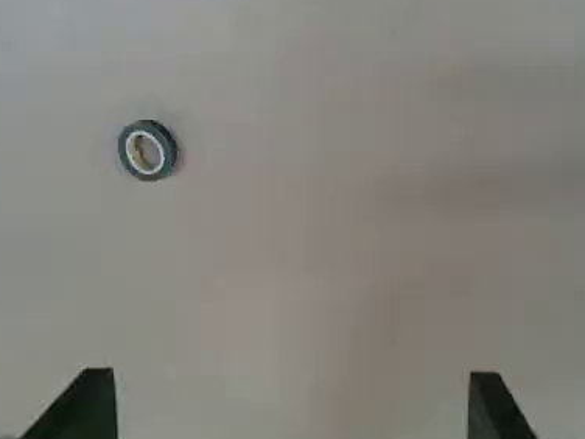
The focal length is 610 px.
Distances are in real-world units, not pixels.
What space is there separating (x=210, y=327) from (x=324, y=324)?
11.6cm

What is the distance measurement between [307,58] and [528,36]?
0.197 meters

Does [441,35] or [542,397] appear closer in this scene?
[441,35]

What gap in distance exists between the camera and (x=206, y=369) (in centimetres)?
64.5

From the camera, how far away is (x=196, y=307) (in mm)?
622

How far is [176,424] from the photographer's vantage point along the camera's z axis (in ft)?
2.199

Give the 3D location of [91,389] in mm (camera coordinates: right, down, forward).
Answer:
(-43, 36, 133)

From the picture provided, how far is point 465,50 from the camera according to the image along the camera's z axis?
0.522 meters

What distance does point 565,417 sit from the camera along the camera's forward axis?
0.638 metres

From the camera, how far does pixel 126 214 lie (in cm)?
59.3

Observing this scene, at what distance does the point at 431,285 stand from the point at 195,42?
323mm

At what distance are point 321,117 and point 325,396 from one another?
296 millimetres

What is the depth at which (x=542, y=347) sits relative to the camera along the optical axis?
613 mm

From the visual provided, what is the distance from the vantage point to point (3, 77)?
55.9cm

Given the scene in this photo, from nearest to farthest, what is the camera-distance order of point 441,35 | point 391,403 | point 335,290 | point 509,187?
point 441,35 < point 509,187 < point 335,290 < point 391,403

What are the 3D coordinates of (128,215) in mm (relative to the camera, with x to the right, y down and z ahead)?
(-158, -4, 594)

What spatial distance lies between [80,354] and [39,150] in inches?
8.57

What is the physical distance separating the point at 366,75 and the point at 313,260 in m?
0.186

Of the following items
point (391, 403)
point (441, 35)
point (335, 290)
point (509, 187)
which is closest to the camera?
point (441, 35)

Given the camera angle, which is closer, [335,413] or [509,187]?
[509,187]

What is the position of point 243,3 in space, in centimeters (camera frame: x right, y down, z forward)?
(-4.3, -18.9, 52.2)

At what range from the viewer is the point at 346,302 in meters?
0.609

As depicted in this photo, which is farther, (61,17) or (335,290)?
(335,290)
